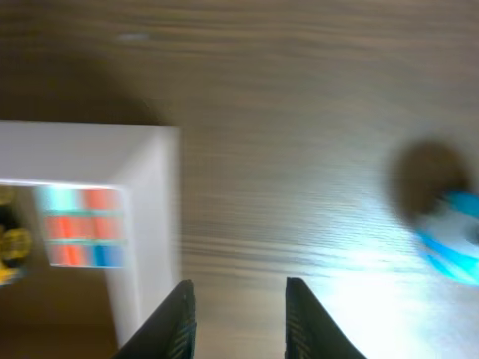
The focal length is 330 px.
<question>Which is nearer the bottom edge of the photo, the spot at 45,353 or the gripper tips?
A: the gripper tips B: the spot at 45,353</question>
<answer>B</answer>
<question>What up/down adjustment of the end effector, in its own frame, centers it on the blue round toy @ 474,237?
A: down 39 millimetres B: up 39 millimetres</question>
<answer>A</answer>
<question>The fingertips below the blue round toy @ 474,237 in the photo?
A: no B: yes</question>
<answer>B</answer>
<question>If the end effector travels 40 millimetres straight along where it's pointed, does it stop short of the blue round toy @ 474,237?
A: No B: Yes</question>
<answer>B</answer>
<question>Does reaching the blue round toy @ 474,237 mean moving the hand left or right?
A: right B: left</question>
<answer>A</answer>
